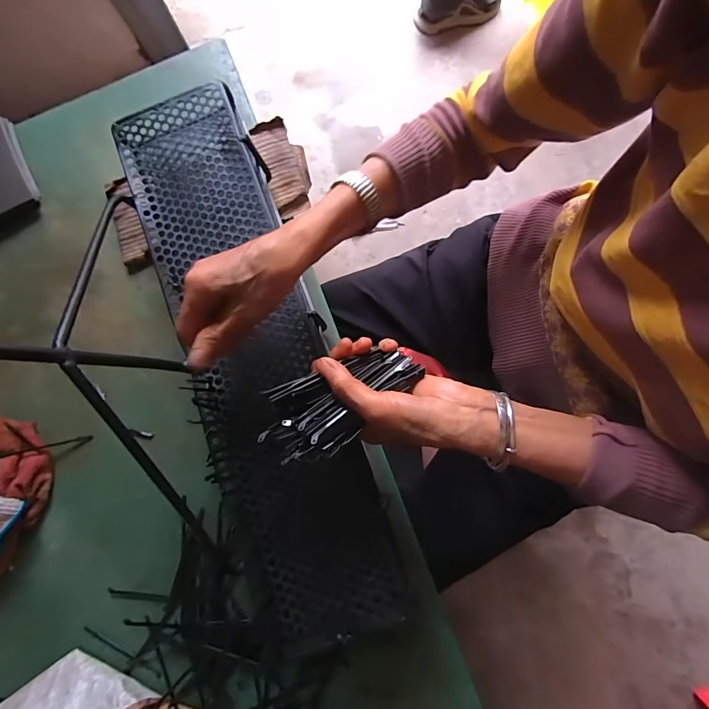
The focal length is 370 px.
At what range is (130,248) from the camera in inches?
20.03

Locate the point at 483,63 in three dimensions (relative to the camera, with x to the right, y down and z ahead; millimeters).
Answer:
(424, -952, 1220)

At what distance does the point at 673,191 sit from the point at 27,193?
751 mm

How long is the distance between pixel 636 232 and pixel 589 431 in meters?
0.154

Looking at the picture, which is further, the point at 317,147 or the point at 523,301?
the point at 317,147

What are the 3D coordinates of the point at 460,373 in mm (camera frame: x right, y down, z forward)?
(140, 25, 492)

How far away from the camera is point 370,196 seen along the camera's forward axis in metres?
0.323

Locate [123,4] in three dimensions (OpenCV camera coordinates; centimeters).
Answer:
(-68.0, -103.0, 109.5)

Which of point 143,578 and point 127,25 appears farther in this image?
point 127,25

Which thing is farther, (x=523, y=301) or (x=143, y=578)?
(x=143, y=578)

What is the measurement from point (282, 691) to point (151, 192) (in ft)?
1.933

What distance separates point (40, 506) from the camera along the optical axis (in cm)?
46.6

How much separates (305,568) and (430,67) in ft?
4.742

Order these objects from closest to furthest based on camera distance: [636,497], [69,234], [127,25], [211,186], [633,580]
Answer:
[636,497] < [211,186] < [69,234] < [633,580] < [127,25]

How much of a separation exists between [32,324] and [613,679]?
139.5 cm

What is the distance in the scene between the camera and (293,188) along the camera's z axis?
504mm

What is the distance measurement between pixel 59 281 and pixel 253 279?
39.0 centimetres

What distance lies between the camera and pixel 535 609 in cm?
95.3

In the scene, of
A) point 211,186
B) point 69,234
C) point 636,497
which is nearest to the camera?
point 636,497

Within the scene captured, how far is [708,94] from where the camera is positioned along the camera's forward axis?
0.187 metres

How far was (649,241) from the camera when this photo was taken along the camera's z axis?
0.219 m

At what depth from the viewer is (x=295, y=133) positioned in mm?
1196

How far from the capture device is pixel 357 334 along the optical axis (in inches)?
22.69
